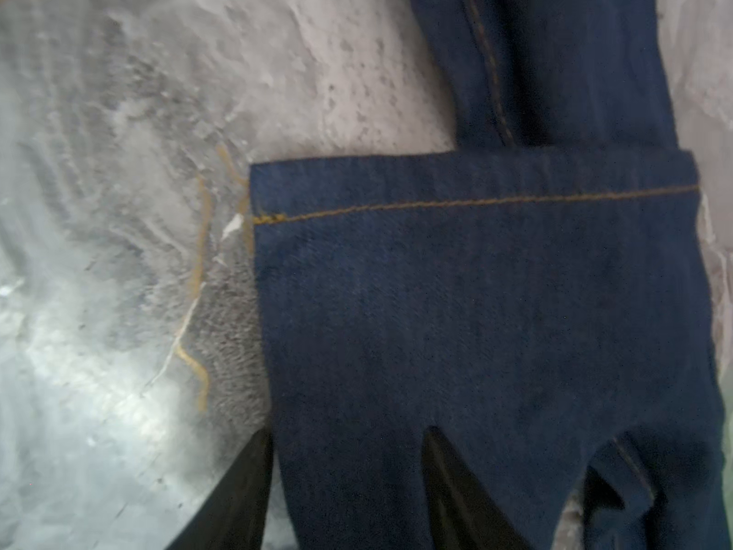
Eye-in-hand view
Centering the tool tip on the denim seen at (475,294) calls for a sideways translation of 0.04 m to the right.
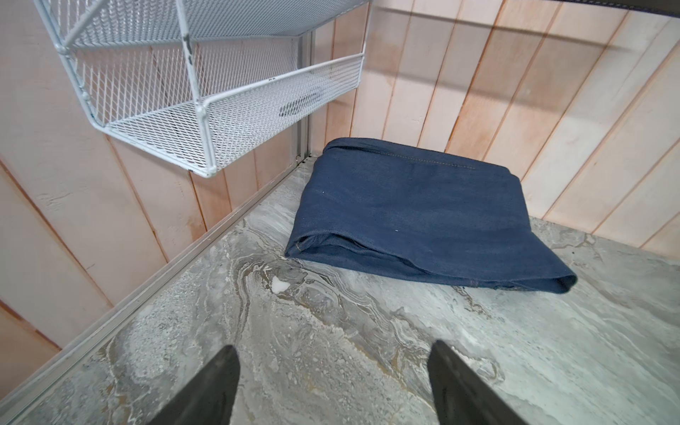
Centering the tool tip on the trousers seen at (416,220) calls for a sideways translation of 0.11 m to the right.
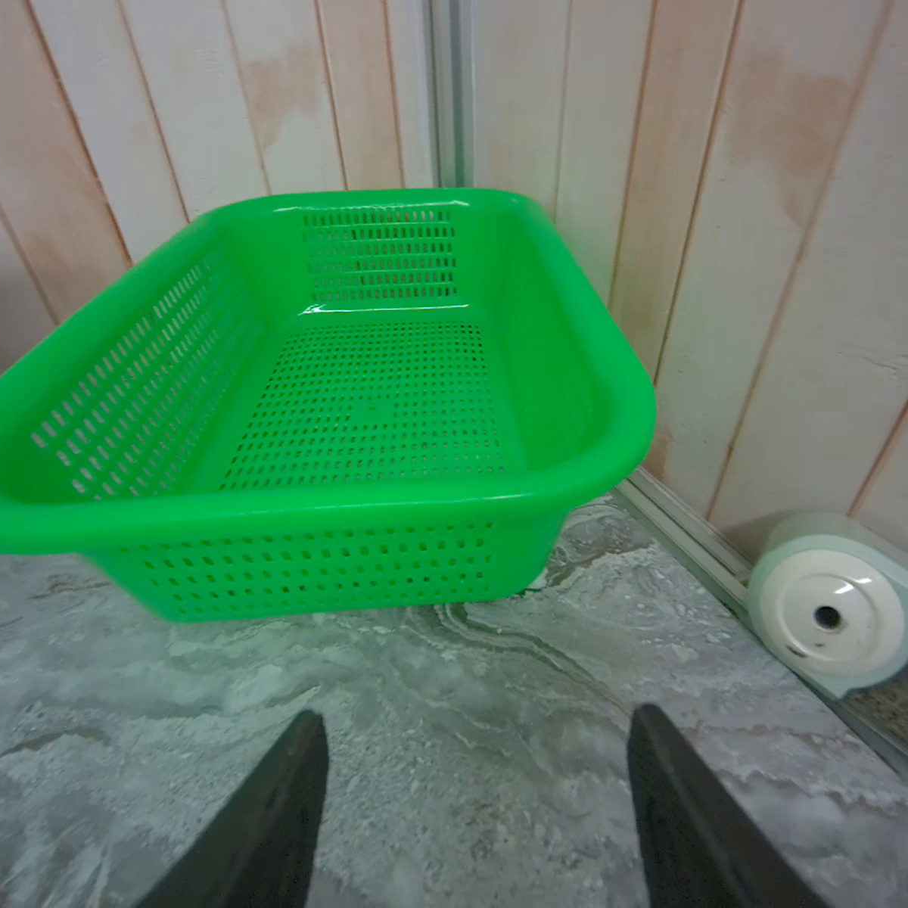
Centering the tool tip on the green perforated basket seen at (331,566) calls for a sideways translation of 0.06 m to the left.
